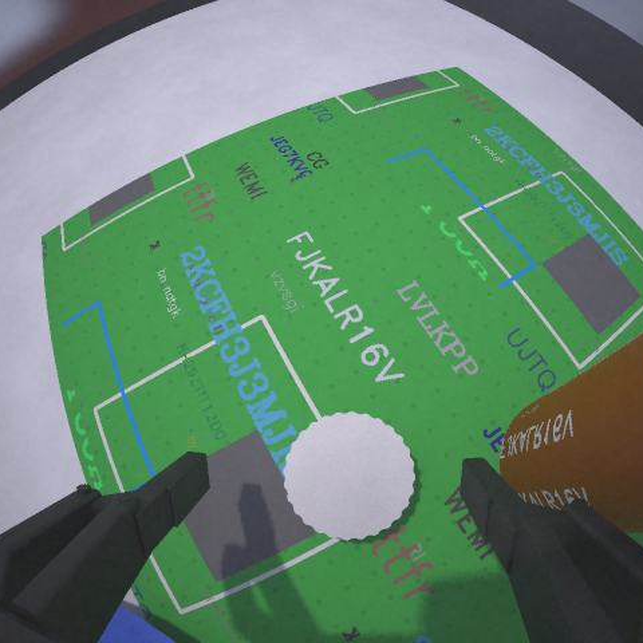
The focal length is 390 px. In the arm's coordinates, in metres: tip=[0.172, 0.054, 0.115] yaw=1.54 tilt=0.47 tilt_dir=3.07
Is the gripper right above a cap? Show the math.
Cap: at (348, 476)
Spot straight below the gripper: (334, 480)
Gap right in the image ≈ 0.006 m
Gap up in the image ≈ 0.002 m
Image right, in the arm's axes = (cos(yaw), sin(yaw)) = (cos(1.54), sin(1.54)) = (0.031, 1.000)
Image up, in the arm's axes = (-sin(yaw), cos(yaw)) = (-1.000, 0.031)
Move = gap right × image right + gap up × image up = 0.006 × (0.031, 1.000) + 0.002 × (-1.000, 0.031) = (-0.002, 0.006) m
Target = tip + move = (0.172, 0.054) + (-0.002, 0.006) = (0.170, 0.060) m
Distance to move = √((-0.002)² + 0.006²) = 0.006 m
Lined up (within 0.02 m)? 0.006 < 0.02, so yes
